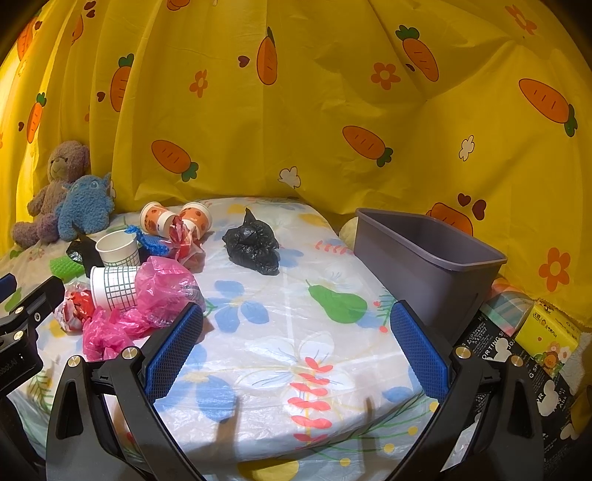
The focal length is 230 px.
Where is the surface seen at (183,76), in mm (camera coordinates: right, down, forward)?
(-309, -463, 459)

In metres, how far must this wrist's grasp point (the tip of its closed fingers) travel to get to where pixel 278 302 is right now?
0.156

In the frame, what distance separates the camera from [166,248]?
0.945 feet

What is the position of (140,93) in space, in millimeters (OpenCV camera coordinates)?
(-390, -376, 386)

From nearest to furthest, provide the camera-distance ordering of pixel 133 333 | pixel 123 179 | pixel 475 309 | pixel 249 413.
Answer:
pixel 249 413
pixel 133 333
pixel 475 309
pixel 123 179

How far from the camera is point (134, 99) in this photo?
37.6 centimetres

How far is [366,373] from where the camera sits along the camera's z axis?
0.599 feet

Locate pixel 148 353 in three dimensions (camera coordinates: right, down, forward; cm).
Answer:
(-5.5, 4.2, 6.6)

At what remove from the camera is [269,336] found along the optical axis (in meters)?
0.227

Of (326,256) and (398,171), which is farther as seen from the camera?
(398,171)

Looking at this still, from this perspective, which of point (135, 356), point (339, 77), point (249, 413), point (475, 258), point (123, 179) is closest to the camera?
point (135, 356)

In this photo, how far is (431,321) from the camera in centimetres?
23.7

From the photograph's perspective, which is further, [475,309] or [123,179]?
[123,179]

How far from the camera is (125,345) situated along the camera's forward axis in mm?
150

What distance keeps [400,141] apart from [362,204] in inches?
9.22

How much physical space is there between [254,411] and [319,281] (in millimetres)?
206

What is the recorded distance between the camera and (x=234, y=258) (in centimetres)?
35.0

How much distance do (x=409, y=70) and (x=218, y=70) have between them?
0.509 meters

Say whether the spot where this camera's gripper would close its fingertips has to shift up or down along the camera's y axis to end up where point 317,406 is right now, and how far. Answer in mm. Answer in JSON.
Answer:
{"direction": "down", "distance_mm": 100}

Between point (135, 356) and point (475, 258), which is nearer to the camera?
point (135, 356)

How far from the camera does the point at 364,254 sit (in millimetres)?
369

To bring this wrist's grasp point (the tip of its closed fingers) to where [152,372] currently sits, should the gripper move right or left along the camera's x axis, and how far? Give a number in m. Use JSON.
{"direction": "left", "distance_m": 0.051}

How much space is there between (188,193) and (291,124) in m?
0.351

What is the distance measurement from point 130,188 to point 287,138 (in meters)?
0.435

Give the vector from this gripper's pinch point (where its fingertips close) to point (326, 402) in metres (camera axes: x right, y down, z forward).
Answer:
(0.026, 0.098, 0.027)

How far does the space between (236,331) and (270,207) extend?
0.374 m

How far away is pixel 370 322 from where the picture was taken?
24.6cm
